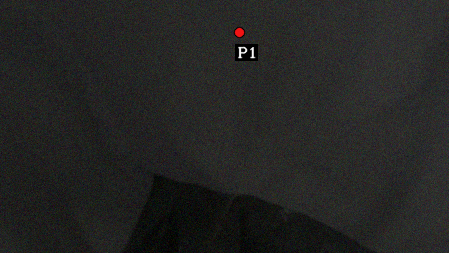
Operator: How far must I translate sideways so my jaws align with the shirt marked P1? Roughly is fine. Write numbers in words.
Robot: right: one centimetre
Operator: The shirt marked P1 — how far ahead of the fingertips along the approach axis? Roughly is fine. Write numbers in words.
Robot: four centimetres
